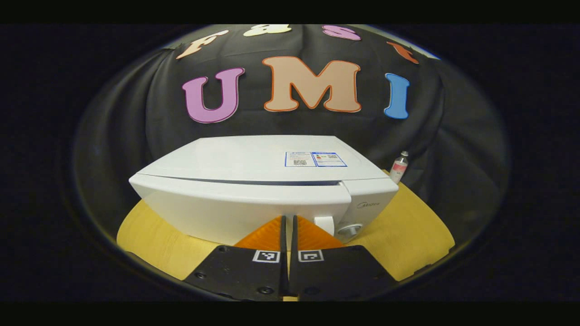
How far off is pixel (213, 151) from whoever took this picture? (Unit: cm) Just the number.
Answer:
24.3
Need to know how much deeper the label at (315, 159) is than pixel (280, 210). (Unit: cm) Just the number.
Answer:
7.2
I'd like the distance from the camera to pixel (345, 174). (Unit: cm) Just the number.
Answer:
16.6
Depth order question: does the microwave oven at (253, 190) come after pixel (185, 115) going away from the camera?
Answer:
No.
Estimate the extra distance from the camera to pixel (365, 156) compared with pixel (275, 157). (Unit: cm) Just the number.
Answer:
36.0
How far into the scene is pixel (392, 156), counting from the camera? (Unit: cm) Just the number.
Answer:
53.9
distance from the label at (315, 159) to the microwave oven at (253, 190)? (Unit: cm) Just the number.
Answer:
10.7
